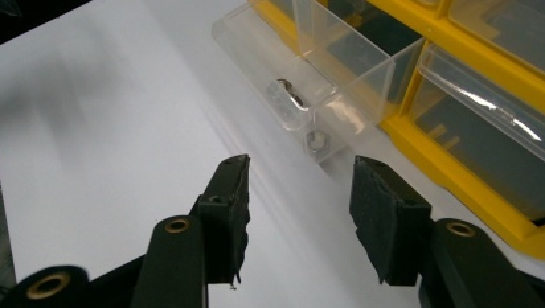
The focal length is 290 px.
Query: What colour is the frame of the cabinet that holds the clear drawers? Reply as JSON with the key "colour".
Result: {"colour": "yellow"}
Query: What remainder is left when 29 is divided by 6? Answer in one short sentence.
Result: The remainder is 5.
Query: Camera-to-spot at pixel (508, 159) range (mm)? No need to be exact.
Result: 188mm
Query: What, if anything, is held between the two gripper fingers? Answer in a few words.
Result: Nothing, they are empty
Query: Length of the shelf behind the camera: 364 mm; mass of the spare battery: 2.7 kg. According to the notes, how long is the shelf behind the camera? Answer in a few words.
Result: 364 mm
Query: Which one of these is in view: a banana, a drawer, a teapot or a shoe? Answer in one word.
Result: Drawer
Query: Is the spot at pixel (197, 191) nearer the camera than the nut at (316, 140) is?
Result: No
